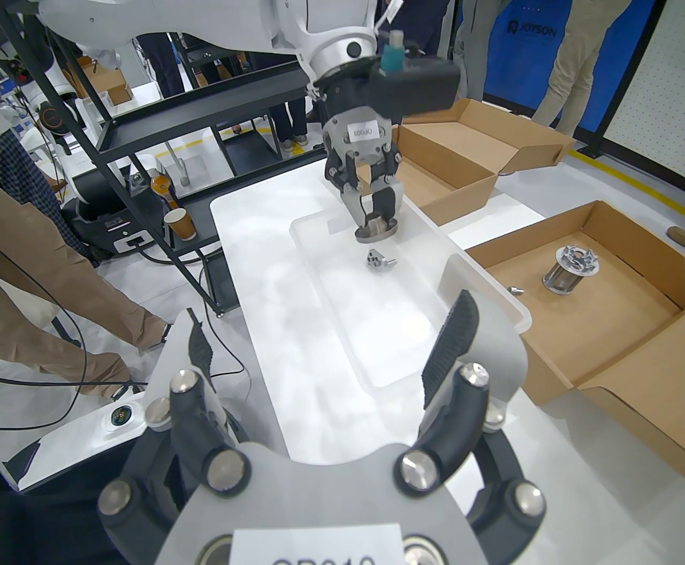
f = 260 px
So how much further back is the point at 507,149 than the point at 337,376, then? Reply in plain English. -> About 24.6 centimetres further away.
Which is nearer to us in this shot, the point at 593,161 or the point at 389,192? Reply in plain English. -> The point at 389,192 is in front.
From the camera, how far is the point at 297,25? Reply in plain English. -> It's roughly 23.9 centimetres from the lens.
